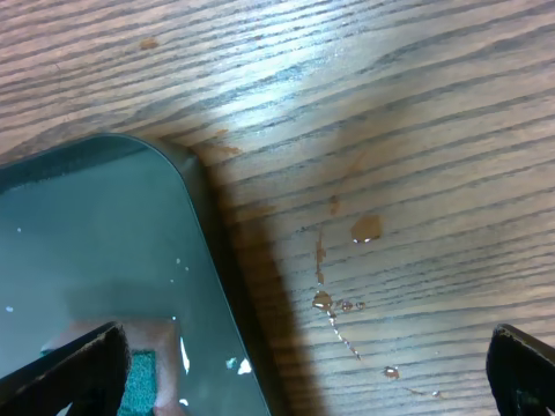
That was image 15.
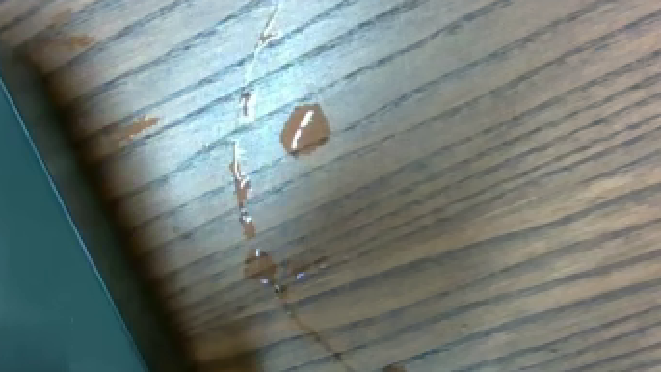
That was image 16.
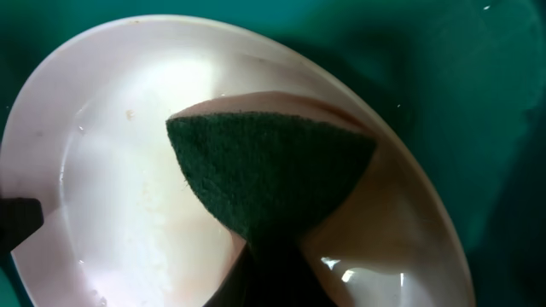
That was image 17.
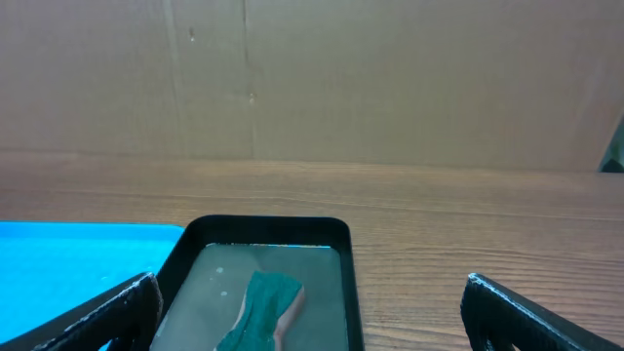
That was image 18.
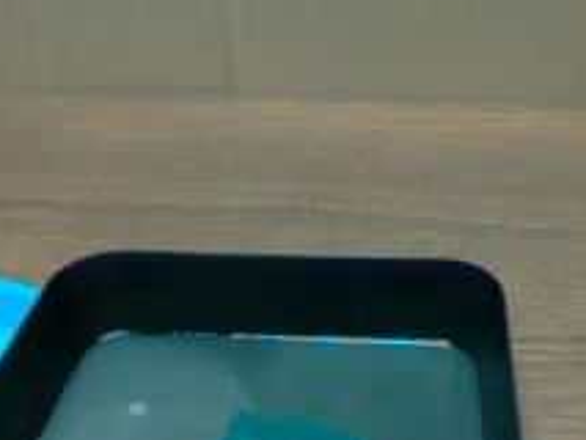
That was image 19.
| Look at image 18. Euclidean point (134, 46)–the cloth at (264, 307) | 55 cm. |
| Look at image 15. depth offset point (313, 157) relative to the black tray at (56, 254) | -3 cm. |
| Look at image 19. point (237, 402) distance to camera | 37 cm. |
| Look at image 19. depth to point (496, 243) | 46 cm. |
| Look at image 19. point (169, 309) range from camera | 40 cm. |
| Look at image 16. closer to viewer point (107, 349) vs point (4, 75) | Point (4, 75). |
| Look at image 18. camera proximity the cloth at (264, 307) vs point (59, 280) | The cloth at (264, 307). |
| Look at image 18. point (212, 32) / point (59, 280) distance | 44 cm. |
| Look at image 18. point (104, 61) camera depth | 60 cm. |
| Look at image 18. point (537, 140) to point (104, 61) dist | 83 cm. |
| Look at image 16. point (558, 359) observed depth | 19 cm. |
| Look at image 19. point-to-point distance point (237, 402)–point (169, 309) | 6 cm. |
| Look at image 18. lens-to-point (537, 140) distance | 58 cm. |
